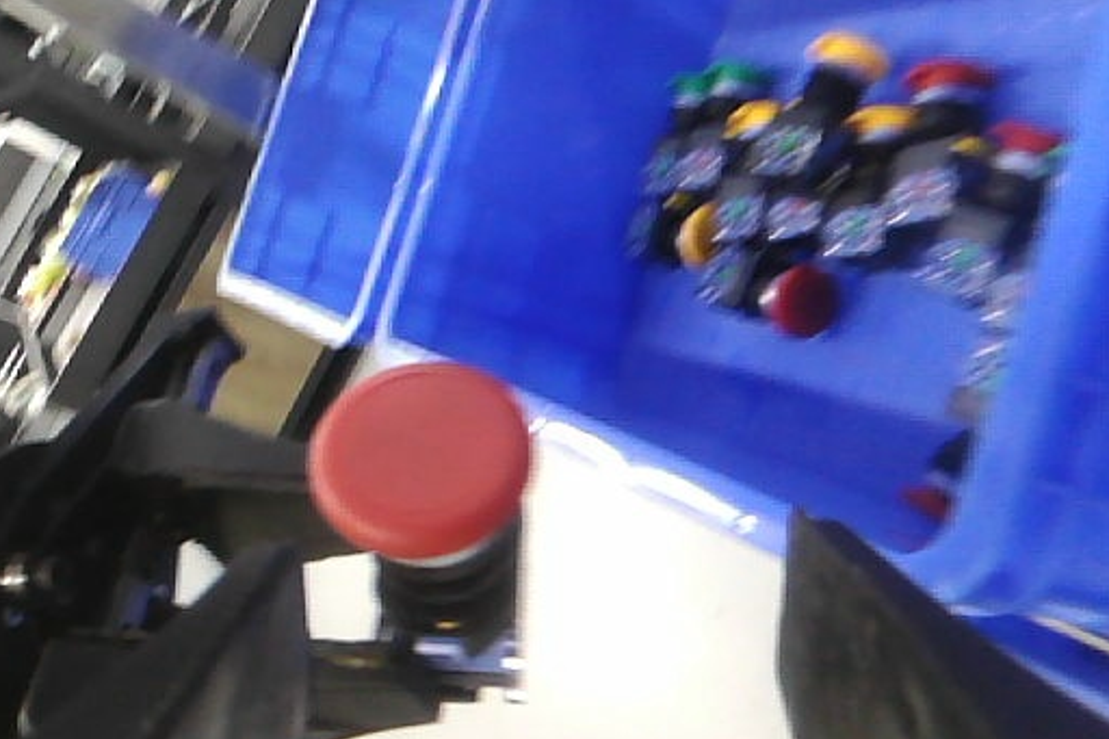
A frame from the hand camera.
**Question:** Tell me the width of the red button at (421, 456) in the real world. In centimetres, please.
**Answer:** It measures about 3.7 cm.

**Question:** Estimate the distance from the camera to the red button at (421, 456). In centimetres, please.
**Answer:** Looks like 17.8 cm.

